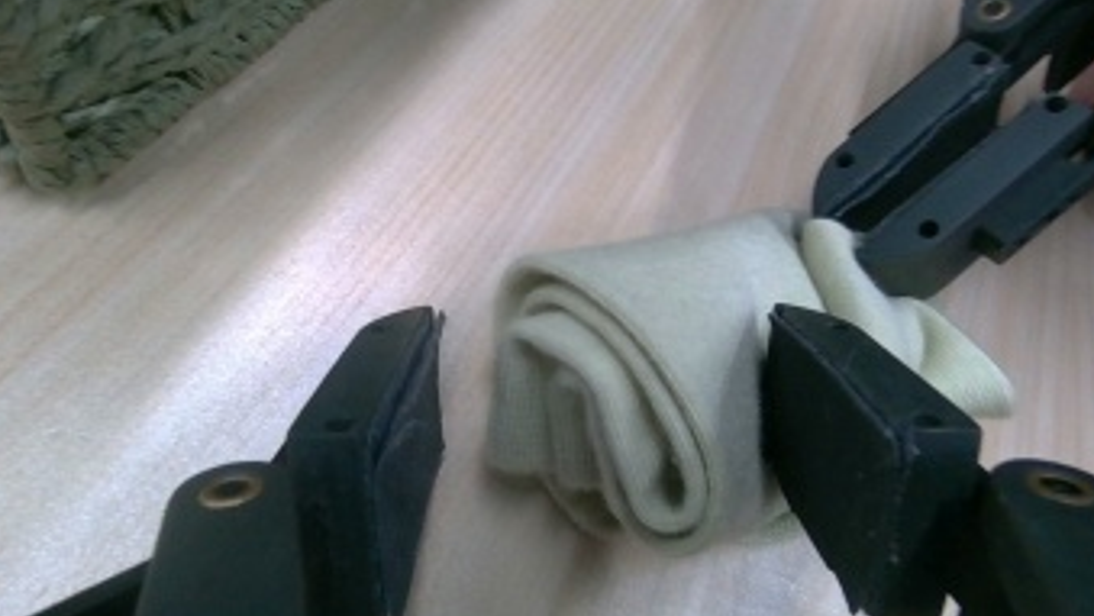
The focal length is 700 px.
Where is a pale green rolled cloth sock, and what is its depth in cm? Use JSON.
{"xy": [640, 398], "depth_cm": 8.4}
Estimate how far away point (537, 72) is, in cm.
15.1
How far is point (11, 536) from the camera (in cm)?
8.6
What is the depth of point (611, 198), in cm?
14.1
